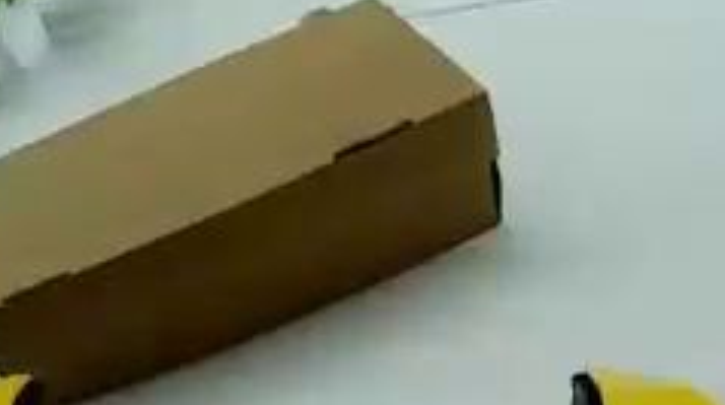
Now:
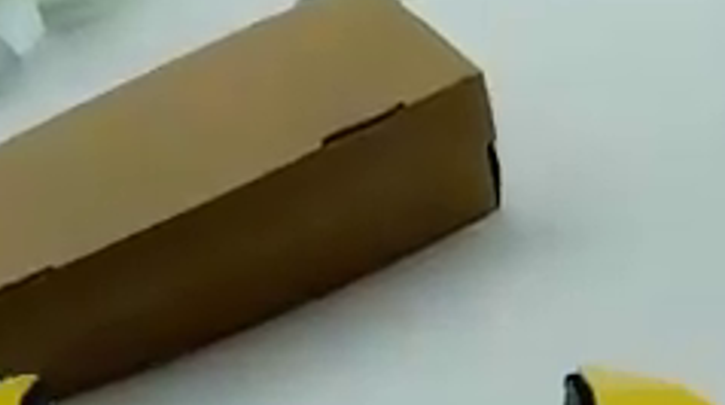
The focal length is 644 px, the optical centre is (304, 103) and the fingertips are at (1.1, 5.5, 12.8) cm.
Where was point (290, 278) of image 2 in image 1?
[297, 288]
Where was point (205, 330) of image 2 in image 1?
[213, 338]
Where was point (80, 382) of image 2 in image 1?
[89, 387]
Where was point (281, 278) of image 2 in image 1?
[288, 288]
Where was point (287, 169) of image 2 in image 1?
[299, 181]
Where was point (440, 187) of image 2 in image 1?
[443, 202]
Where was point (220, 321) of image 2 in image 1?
[228, 329]
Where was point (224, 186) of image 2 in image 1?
[237, 197]
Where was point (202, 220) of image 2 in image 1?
[215, 230]
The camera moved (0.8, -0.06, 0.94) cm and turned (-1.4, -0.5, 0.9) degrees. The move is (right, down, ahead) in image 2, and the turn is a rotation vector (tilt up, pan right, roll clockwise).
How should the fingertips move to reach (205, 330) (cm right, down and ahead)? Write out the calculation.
Same point in image 1: (213, 338)
Lens distortion: small
Without the rotation = (213, 338) rotated by (1.4, 0.5, -0.9) degrees = (223, 321)
Shift in x = 223 - 205 = 18 px
Pixels from centre = 223 - 304 = -81 px
Depth = (focal length · move right - pixels from centre · move ahead) / shift = (644 · 0.8 - (-81) · 0.94) / 18 = (515.2 - (-76.14)) / 18 = 591.34 / 18 = 32.9 cm
Right of the camera ≈ -5.3 cm
Down from the camera ≈ 12.2 cm
Offset = (right, down, depth) - fingertips = (-5.3, 12.2, 32.9) - (1.1, 5.5, 12.8) = (-6.4, 6.7, 20.1) cm
Between the fingers? no
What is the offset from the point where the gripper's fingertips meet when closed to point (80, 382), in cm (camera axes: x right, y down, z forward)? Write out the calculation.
Same point in image 1: (89, 387)
Lens distortion: large, but it has little effect on this depth
Without the rotation = (89, 387) rotated by (1.4, 0.5, -0.9) degrees = (102, 371)
Shift in x = 102 - 80 = 22 px
Pixels from centre = 102 - 304 = -202 px
Depth = (focal length · move right - pixels from centre · move ahead) / shift = (644 · 0.8 - (-202) · 0.94) / 22 = (515.2 - (-189.88)) / 22 = 705.08 / 22 = 32.0 cm
Right of the camera ≈ -12.5 cm
Down from the camera ≈ 15.6 cm
Offset = (right, down, depth) - fingertips = (-12.5, 15.6, 32.0) - (1.1, 5.5, 12.8) = (-13.6, 10.1, 19.2) cm
Between the fingers? no
